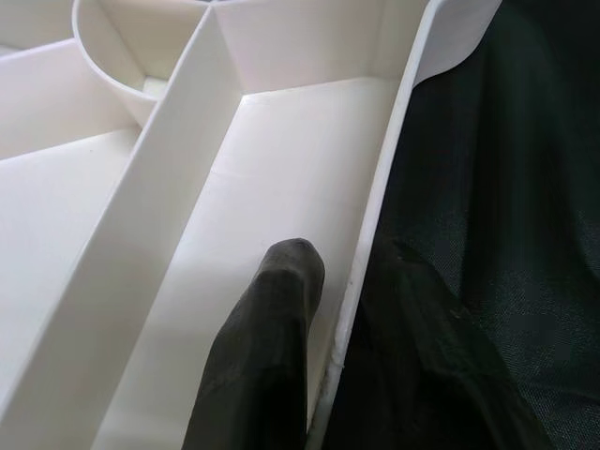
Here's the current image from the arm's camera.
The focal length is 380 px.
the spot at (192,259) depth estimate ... 5.4 inches
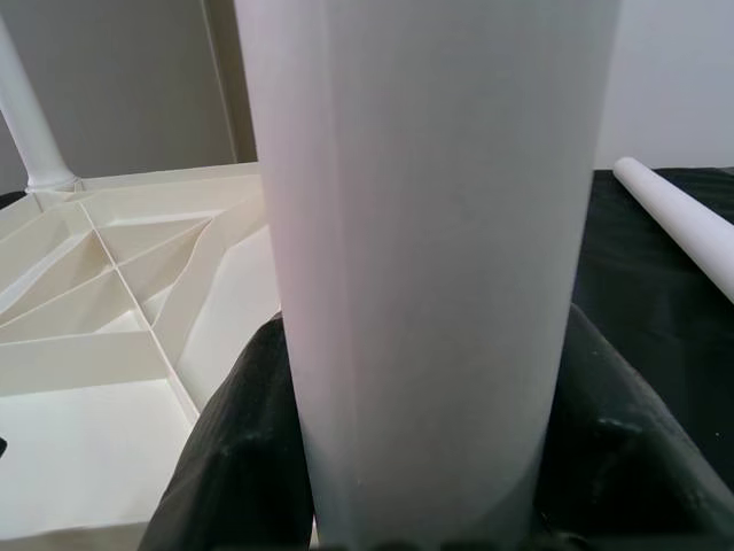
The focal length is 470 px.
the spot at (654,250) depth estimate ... 13.6 inches
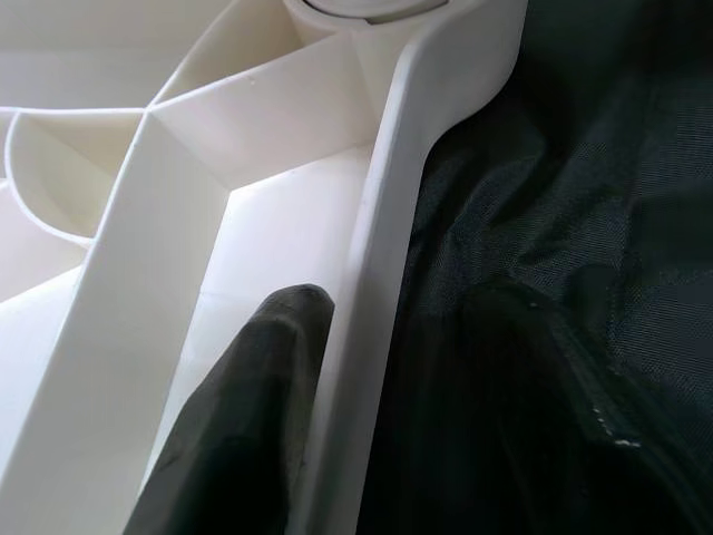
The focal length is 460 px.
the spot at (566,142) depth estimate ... 4.5 inches
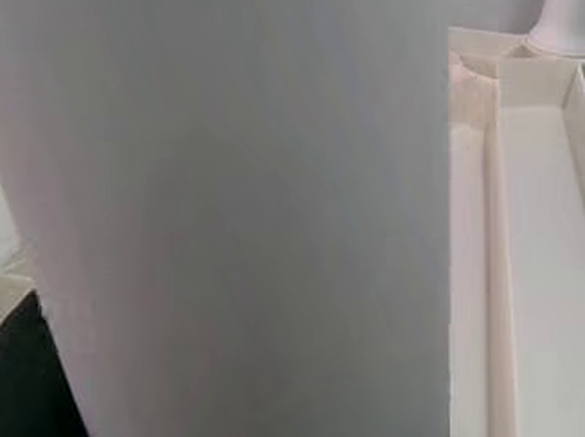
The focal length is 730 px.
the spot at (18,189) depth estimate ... 2.3 inches
